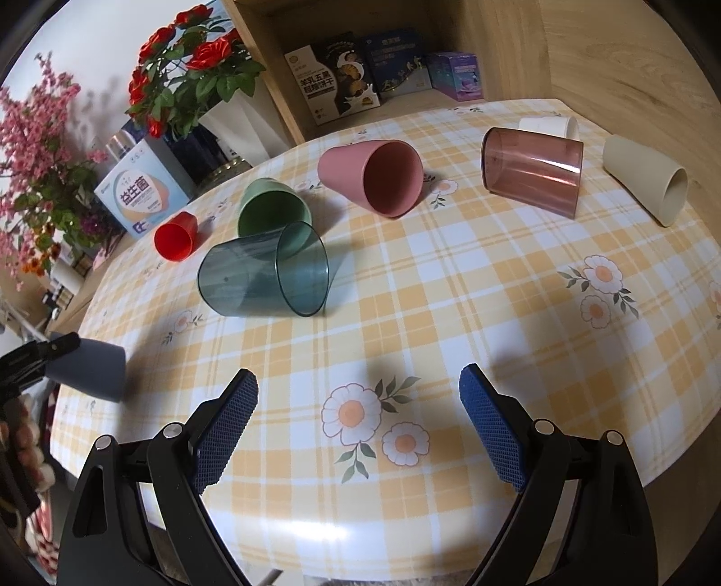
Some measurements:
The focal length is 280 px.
Measured from the camera, point [466, 466] is 122 millimetres away.
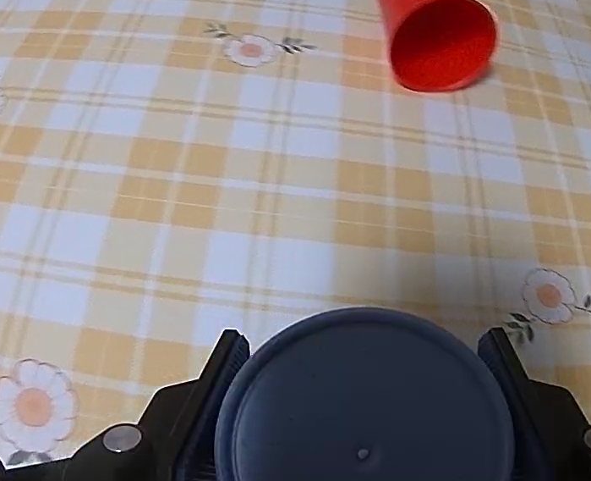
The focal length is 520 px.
Measured from the camera, point [454, 24] is 287 millimetres away.
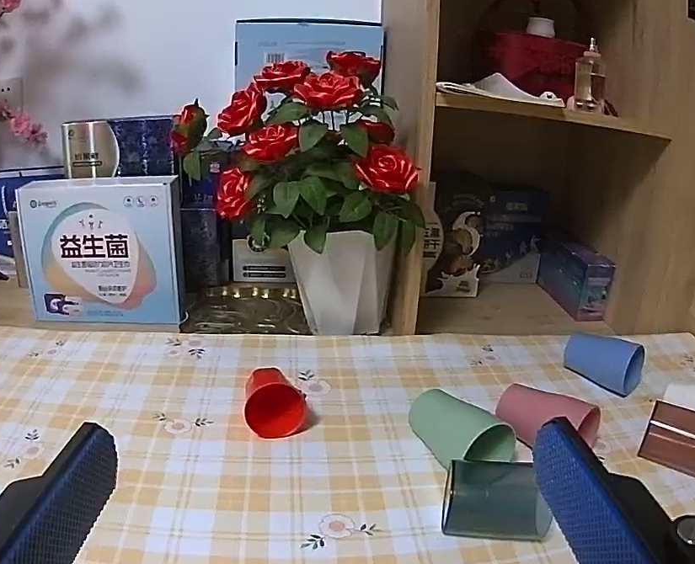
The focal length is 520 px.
Measured from the camera, point [227, 496] is 449 millimetres away.
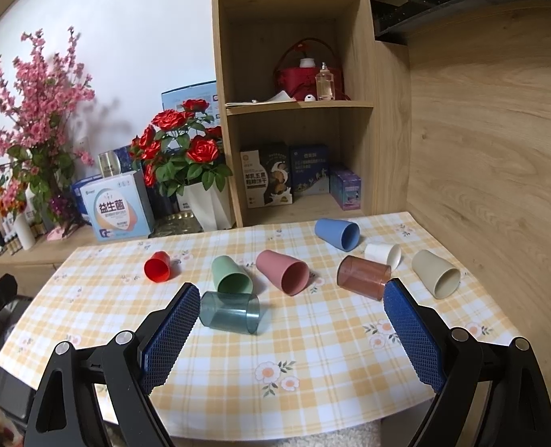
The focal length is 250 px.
Measured from the camera, point [188, 258] is 637 millimetres away.
